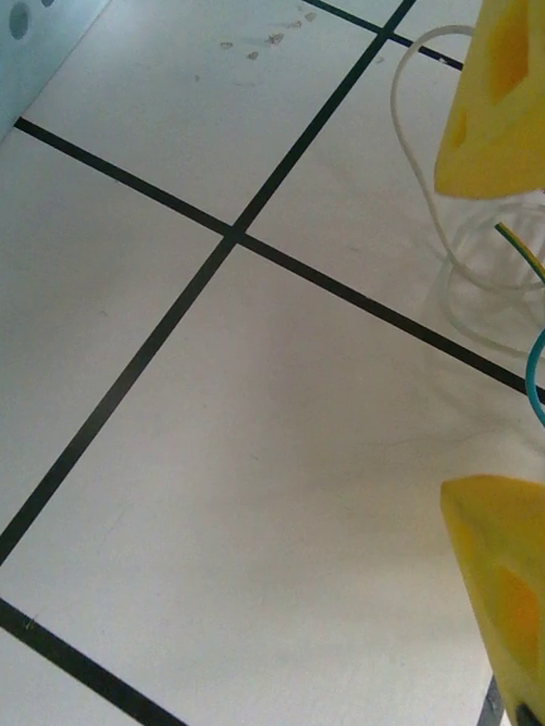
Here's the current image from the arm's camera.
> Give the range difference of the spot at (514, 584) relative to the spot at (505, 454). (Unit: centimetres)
-4.4 cm.
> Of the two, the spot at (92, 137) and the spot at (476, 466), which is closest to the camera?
The spot at (476, 466).
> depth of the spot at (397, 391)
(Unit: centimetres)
12.0 cm.
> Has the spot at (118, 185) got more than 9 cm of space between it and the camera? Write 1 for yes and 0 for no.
1
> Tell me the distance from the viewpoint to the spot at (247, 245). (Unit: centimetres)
13.2 cm.
